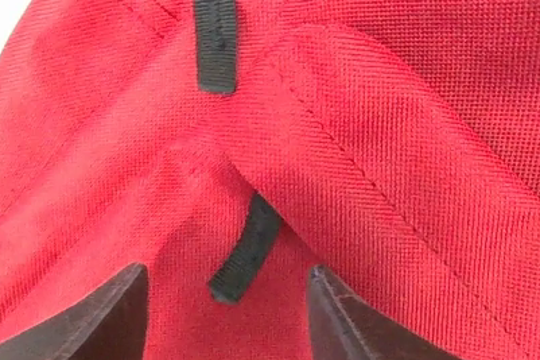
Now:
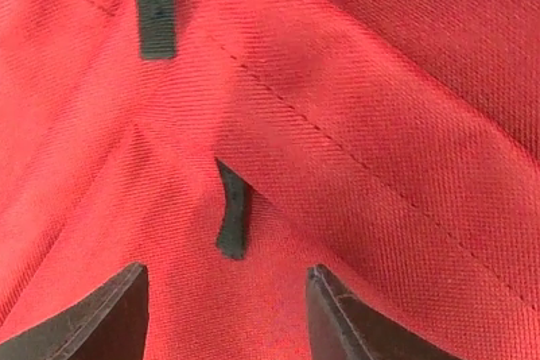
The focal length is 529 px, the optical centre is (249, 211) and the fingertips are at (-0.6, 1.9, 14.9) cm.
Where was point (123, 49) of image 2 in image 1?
[168, 72]
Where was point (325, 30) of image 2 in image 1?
[399, 91]
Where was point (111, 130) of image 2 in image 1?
[139, 152]
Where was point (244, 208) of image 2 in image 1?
[264, 252]
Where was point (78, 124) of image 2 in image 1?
[103, 141]
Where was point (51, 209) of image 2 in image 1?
[57, 225]
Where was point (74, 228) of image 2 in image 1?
[79, 248]
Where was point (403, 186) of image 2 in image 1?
[449, 255]
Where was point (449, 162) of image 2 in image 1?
[498, 237]
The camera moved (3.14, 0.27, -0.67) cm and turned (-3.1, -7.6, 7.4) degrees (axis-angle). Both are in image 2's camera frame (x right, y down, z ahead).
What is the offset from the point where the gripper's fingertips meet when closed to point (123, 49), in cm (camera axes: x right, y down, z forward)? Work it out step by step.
Same point in image 1: (168, 72)
Lens distortion: small
Corrected for the turn = (168, 72) rotated by (3.1, 7.6, -7.4) degrees = (219, 50)
Disparity in x = 219 - 123 = 96 px
Pixels from centre = 219 - 249 = -30 px
Depth = (focal length * move right - pixels from centre * move ahead) / disparity = (529 * 3.14 - (-30) * (-0.67)) / 96 = (1661.06 - 20.1) / 96 = 1640.96 / 96 = 17.1 cm
Right of the camera = (x - centre x) * depth / focal length = (123 - 249) * 17.1 / 529 = -4.1 cm
Down from the camera = (y - centre y) * depth / focal length = (49 - 211) * 17.1 / 529 = -5.2 cm
From the fingertips = (right, down, depth) - fingertips = (-4.1, -5.2, 17.1) - (-0.6, 1.9, 14.9) = (-3.5, -7.1, 2.2) cm
If I closed now, would that point be between the fingertips? no
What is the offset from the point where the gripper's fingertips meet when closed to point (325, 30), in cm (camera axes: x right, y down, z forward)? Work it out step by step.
Same point in image 1: (399, 91)
Lens distortion: small
Corrected for the turn = (399, 91) rotated by (3.1, 7.6, -7.4) degrees = (461, 30)
Disparity in x = 461 - 325 = 136 px
Pixels from centre = 461 - 249 = 212 px
Depth = (focal length * move right - pixels from centre * move ahead) / disparity = (529 * 3.14 - 212 * (-0.67)) / 136 = (1661.06 - (-142.04)) / 136 = 1803.1 / 136 = 13.3 cm
Right of the camera = (x - centre x) * depth / focal length = (325 - 249) * 13.3 / 529 = 1.9 cm
Down from the camera = (y - centre y) * depth / focal length = (30 - 211) * 13.3 / 529 = -4.6 cm
From the fingertips = (right, down, depth) - fingertips = (1.9, -4.6, 13.3) - (-0.6, 1.9, 14.9) = (2.5, -6.5, -1.6) cm
If I closed now, would that point be between the fingertips? no
